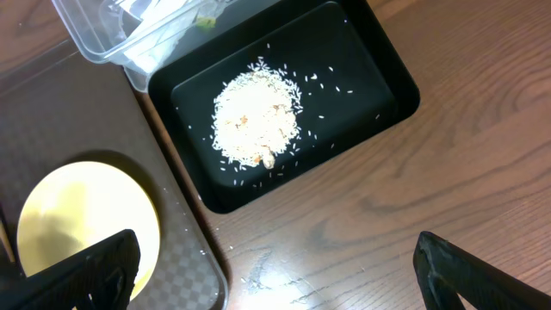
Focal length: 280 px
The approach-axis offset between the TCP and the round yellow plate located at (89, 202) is 9.0 inches.
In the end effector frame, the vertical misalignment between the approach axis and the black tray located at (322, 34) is 2.4 inches up.
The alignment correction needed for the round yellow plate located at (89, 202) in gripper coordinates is 9.5 inches left and 5.4 inches down.
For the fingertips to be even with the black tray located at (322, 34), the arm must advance 12.2 inches.
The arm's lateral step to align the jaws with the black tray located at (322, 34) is 2.4 inches right.
